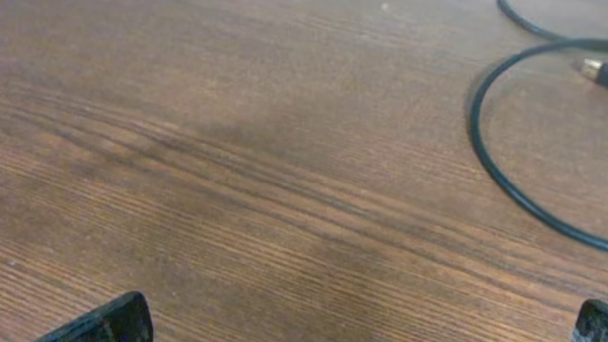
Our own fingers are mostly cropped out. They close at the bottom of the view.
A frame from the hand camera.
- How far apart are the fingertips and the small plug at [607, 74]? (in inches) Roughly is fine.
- 12 inches.
